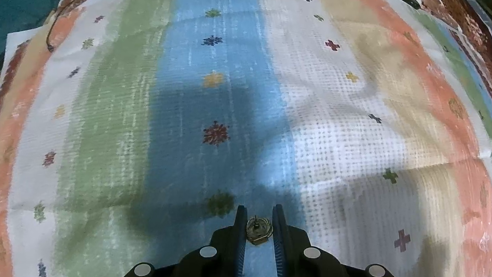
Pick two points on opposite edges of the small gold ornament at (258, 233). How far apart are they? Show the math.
True size ≈ 1.6 cm
Edge pixels: (257, 245), (261, 217)
Size in the image = √((261 - 257)² + (245 - 217)²) = 28 px
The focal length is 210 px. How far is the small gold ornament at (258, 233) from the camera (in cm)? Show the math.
Depth = focal length × true size / size in the image = 210 × 1.6 / 28 = 12.0 cm
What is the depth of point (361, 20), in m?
0.252
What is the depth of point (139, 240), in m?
0.130
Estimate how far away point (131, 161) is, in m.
0.151
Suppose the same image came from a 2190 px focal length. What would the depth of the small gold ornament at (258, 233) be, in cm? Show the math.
Depth = focal length × true size / size in the image = 2190 × 1.6 / 28 = 125.1 cm
